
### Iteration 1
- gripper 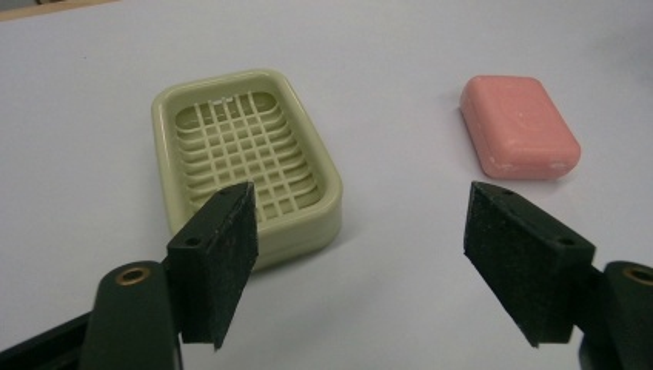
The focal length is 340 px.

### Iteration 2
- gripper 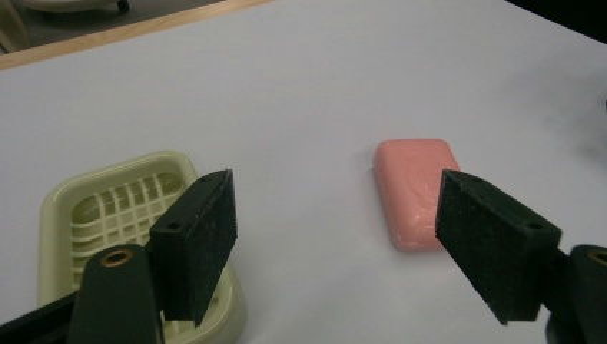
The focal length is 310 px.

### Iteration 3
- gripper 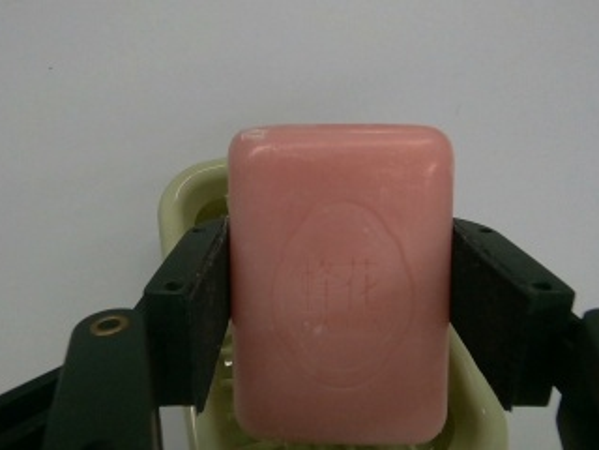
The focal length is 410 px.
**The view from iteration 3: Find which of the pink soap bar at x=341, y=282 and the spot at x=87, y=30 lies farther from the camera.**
The spot at x=87, y=30.

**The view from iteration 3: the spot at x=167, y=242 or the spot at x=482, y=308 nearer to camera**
The spot at x=482, y=308.

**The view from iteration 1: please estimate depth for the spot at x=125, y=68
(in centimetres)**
~26.8 cm.

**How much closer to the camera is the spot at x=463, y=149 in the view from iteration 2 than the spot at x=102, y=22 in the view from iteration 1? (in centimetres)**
5.2 cm.

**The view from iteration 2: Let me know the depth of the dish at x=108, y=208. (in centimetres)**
~19.2 cm.

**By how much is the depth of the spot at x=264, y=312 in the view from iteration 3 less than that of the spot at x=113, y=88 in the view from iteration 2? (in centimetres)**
20.7 cm.

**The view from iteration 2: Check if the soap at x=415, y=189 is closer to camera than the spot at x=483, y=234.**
No.

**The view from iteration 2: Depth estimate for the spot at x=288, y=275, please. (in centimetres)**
~18.7 cm.

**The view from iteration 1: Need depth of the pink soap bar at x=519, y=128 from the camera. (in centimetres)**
~20.3 cm.

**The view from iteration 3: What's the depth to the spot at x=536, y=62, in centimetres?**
~22.0 cm.

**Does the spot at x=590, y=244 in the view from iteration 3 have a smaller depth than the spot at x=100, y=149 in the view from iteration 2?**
Yes.

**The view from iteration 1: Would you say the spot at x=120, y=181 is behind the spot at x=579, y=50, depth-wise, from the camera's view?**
No.

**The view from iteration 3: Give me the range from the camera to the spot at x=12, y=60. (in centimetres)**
~21.5 cm.

